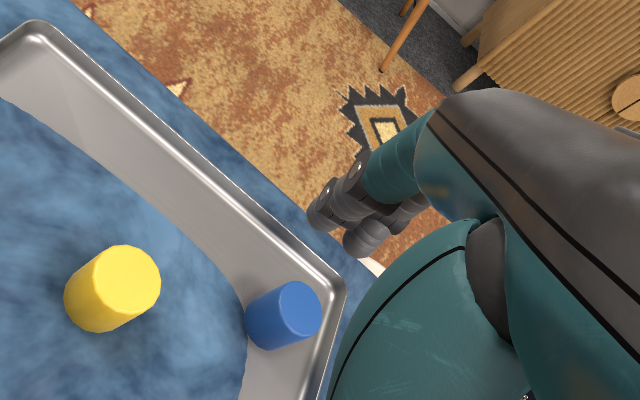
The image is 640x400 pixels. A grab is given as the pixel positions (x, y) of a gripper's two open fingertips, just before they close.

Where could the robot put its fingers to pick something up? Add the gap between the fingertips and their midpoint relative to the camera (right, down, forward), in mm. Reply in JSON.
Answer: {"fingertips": [[71, 250], [134, 339]], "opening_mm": 62, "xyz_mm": [-123, 54, 330]}

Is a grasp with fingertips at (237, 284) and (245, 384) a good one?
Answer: No

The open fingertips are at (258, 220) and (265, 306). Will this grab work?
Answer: No

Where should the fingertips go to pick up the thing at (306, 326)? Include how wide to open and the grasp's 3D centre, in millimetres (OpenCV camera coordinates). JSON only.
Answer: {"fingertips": [[256, 280], [289, 361]], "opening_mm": 61, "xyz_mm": [-33, 85, 409]}

